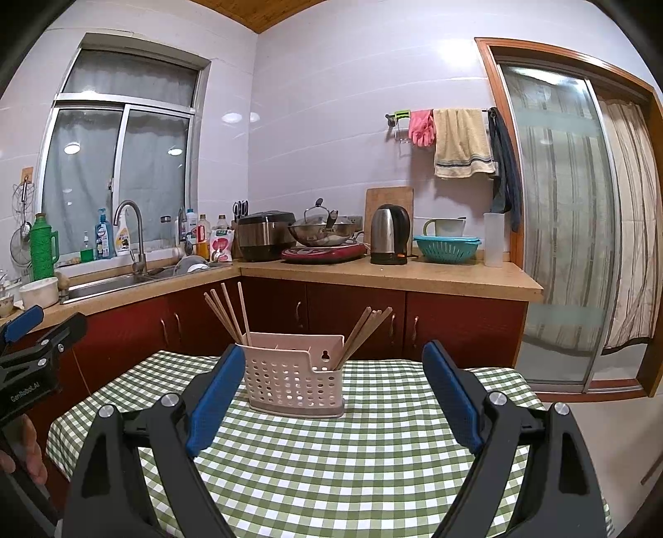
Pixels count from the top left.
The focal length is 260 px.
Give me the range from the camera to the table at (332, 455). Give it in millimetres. The table at (332, 455) is at a depth of 325 mm.
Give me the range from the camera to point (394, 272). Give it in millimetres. Point (394, 272) is at a depth of 797 mm.
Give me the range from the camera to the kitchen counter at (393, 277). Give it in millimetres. The kitchen counter at (393, 277) is at a depth of 730 mm.
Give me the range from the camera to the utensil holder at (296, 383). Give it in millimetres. The utensil holder at (296, 383) is at a depth of 405 mm.
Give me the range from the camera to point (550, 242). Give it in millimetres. Point (550, 242) is at a depth of 1023 mm.
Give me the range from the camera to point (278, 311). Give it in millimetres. Point (278, 311) is at a depth of 1004 mm.
